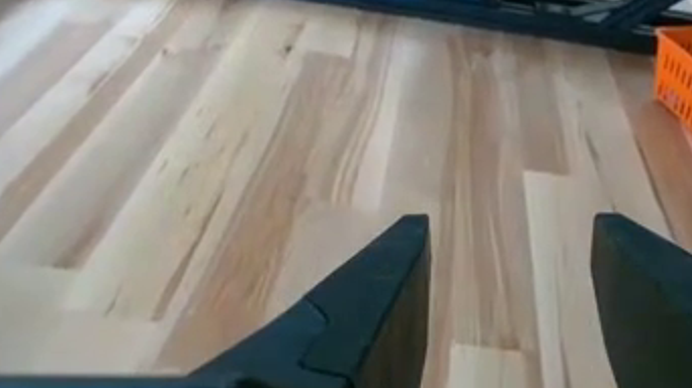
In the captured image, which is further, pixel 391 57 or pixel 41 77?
pixel 391 57

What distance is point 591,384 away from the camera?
29.7cm

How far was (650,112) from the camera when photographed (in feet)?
1.58

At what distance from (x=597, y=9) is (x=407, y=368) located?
0.56 metres

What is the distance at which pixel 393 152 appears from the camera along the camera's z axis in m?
0.42

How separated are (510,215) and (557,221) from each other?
2.8cm

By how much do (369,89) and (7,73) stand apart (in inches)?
9.31

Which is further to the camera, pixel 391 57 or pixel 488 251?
pixel 391 57

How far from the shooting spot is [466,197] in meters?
0.39

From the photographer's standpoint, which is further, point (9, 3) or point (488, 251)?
point (9, 3)

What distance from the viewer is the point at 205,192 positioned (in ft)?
1.26

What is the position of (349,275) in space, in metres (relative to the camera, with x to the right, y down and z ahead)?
(0.001, 0.010, 0.083)

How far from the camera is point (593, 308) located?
332mm

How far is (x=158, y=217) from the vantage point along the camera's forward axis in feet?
1.21

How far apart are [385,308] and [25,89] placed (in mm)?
437

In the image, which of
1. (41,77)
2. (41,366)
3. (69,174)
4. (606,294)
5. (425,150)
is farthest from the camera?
(41,77)

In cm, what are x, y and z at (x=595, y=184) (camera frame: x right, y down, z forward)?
(16.3, -0.5, 40.9)

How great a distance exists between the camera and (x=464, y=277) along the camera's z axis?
13.58 inches

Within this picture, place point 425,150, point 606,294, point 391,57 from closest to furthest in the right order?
point 606,294
point 425,150
point 391,57

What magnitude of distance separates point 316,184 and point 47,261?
13.9 cm

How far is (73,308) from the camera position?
322 mm

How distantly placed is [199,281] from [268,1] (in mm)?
321

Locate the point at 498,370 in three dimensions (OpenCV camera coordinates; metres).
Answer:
(0.071, 0.081, 0.302)
